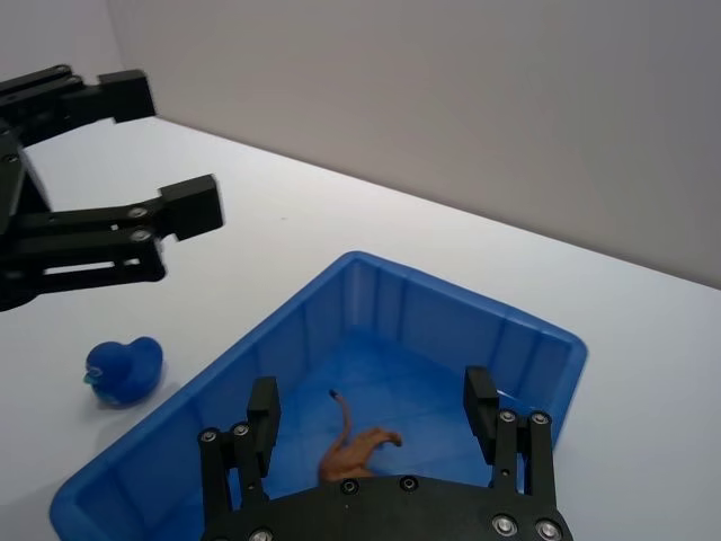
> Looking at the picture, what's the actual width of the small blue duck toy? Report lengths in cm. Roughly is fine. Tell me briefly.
Best guess: 5 cm.
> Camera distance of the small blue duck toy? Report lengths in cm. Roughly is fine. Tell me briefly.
Maybe 30 cm.
